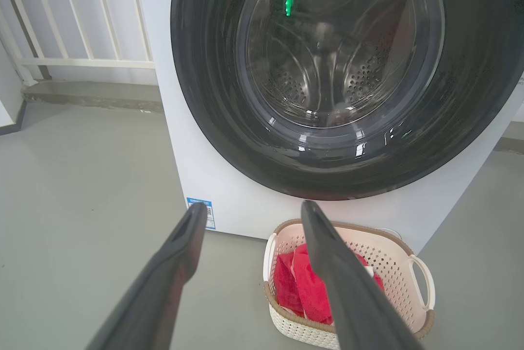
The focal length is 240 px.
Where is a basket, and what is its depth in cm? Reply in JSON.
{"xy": [382, 248], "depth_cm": 50.3}
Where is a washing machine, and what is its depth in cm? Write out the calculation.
Position in the image: (343, 101)
Endpoints: (168, 126), (506, 126)
Span in the image = 506 − 168 = 338 px
True span ≈ 57.2 cm
Depth = focal length × true span ÷ span in the image = 240 × 57.2 ÷ 338 = 40.6 cm
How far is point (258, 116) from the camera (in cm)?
43.6
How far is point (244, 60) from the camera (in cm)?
39.1
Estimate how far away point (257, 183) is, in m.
0.519
